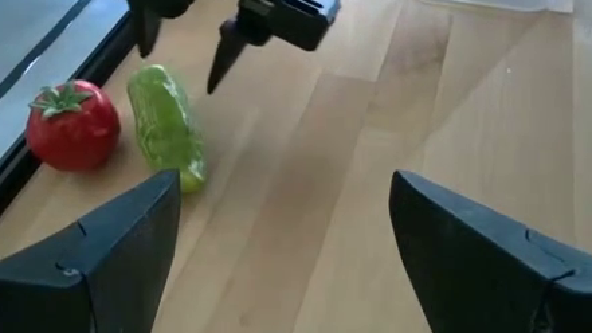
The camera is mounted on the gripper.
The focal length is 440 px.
Reading across the image the way English is read, which one comes later, the red tomato at <73, 121> or the green pod? Answer: the green pod
If one person said the green pod is left of the red tomato at <73, 121> and another said the red tomato at <73, 121> is left of the green pod, which claim would be right, the first claim or the second claim? Answer: the second claim
